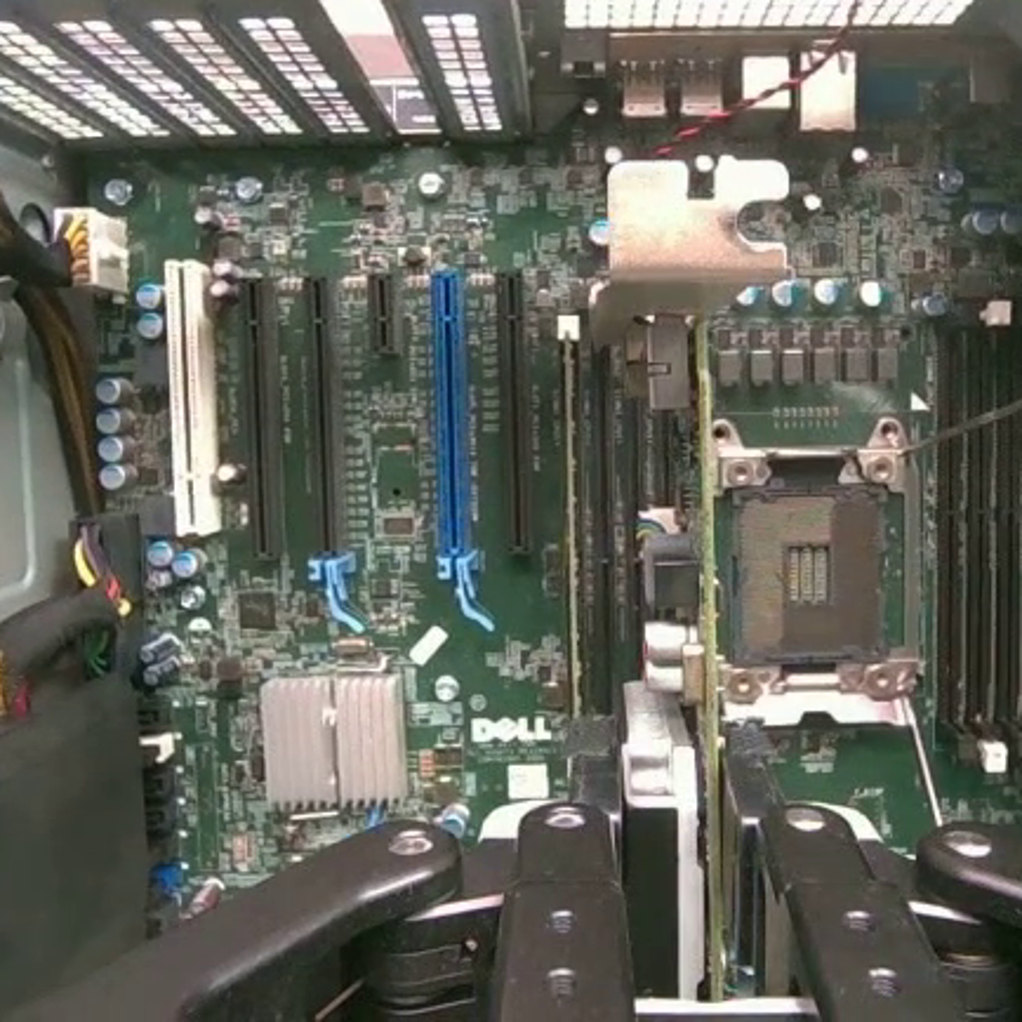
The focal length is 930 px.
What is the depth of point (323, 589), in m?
0.30
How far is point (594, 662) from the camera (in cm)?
30.4
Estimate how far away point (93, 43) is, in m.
0.21
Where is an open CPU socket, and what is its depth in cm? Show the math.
Pixel: (804, 573)
Opposite edges: (812, 446), (820, 714)
Size in the image = sqrt((820 - 812)**2 + (714 - 446)**2) = 268 px
Physical size ~ 8.8 cm
Distance = focal length * physical size / size in the image = 930 * 8.8 / 268 = 30.5 cm
